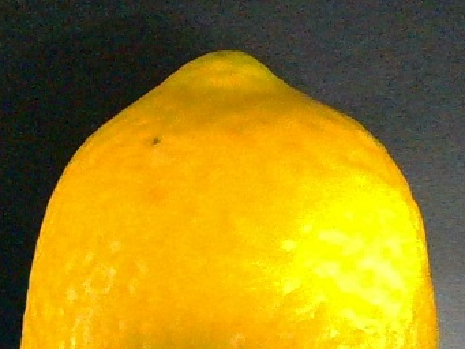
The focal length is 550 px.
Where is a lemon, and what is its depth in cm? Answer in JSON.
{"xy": [229, 316], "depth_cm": 6.1}
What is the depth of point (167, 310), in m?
0.062
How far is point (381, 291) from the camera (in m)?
0.065
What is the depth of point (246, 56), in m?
0.088
